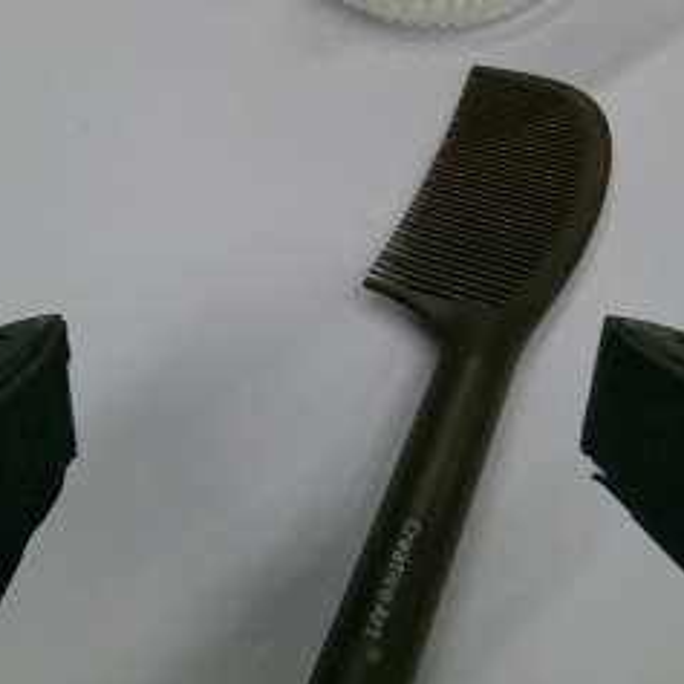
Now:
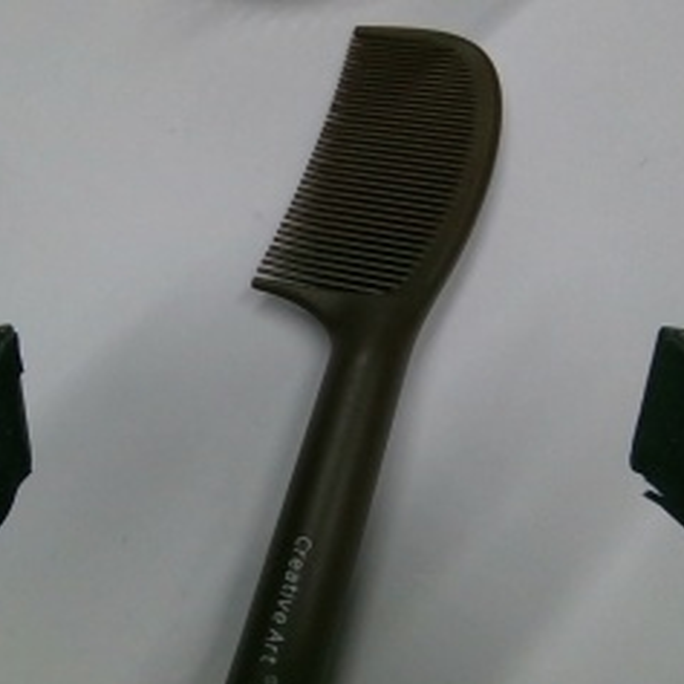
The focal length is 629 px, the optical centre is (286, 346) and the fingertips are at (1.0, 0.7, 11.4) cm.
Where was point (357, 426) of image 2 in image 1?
[465, 424]
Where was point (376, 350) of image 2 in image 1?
[486, 356]
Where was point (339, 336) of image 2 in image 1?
[448, 341]
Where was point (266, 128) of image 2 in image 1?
[383, 144]
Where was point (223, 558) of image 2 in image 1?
[318, 536]
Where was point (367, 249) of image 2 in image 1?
[478, 265]
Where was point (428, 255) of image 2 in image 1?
[537, 277]
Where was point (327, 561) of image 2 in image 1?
[430, 544]
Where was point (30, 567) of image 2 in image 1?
[114, 529]
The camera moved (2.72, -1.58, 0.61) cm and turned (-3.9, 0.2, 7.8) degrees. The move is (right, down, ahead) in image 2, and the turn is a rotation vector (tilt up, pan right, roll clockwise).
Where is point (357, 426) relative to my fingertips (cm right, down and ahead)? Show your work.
Match in image 1: (465, 424)
Lens distortion: small
Without the rotation = (465, 424) rotated by (3.9, -0.2, -7.8) degrees = (468, 356)
Shift in x = 468 - 357 = 111 px
Pixels from centre = 468 - 286 = 182 px
Depth = (focal length * move right - pixels from centre * move ahead) / shift = (629 * 2.72 - 182 * 0.61) / 111 = (1710.88 - 111.02) / 111 = 1599.86 / 111 = 14.4 cm
Right of the camera = (x - centre x) * depth / focal length = (357 - 286) * 14.4 / 629 = 1.6 cm
Down from the camera = (y - centre y) * depth / focal length = (426 - 346) * 14.4 / 629 = 1.8 cm
From the fingertips = (right, down, depth) - fingertips = (1.6, 1.8, 14.4) - (1.0, 0.7, 11.4) = (0.6, 1.1, 3.0) cm
Between the fingers? no
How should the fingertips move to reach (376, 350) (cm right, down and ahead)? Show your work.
Match in image 1: (486, 356)
Lens distortion: small
Without the rotation = (486, 356) rotated by (3.9, -0.2, -7.8) degrees = (481, 286)
Shift in x = 481 - 376 = 105 px
Pixels from centre = 481 - 286 = 195 px
Depth = (focal length * move right - pixels from centre * move ahead) / shift = (629 * 2.72 - 195 * 0.61) / 105 = (1710.88 - 118.95) / 105 = 1591.93 / 105 = 15.2 cm
Right of the camera = (x - centre x) * depth / focal length = (376 - 286) * 15.2 / 629 = 2.2 cm
Down from the camera = (y - centre y) * depth / focal length = (350 - 346) * 15.2 / 629 = 0.1 cm
From the fingertips = (right, down, depth) - fingertips = (2.2, 0.1, 15.2) - (1.0, 0.7, 11.4) = (1.2, -0.6, 3.8) cm
Between the fingers? no
